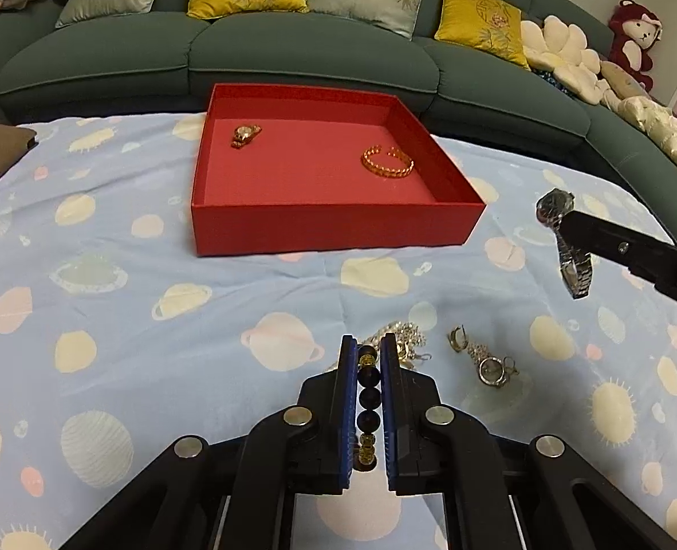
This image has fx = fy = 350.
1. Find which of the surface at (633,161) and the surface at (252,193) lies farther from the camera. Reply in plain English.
Looks like the surface at (633,161).
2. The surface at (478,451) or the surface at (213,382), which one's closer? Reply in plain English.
the surface at (478,451)
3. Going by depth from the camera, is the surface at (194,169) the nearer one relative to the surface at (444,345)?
no
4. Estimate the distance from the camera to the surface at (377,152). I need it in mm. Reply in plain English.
The depth is 402 millimetres.
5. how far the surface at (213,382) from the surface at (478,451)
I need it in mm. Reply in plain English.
170 millimetres or so.
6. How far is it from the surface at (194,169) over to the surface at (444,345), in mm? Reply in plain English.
That's roughly 280 millimetres.
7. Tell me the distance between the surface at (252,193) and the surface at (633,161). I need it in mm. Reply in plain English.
Roughly 1238 millimetres.
